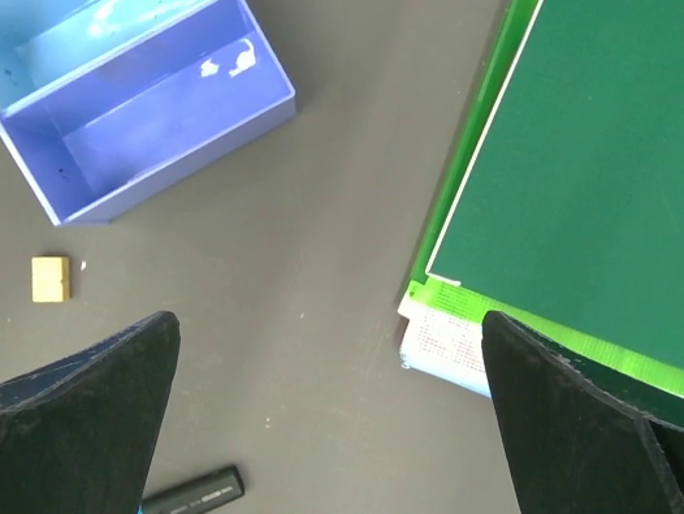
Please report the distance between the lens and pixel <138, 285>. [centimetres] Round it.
Estimated at 38 centimetres.
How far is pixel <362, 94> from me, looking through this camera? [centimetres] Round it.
Around 38 centimetres.
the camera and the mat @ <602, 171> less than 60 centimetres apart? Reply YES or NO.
YES
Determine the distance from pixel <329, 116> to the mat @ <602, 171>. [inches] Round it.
Just about 8 inches.
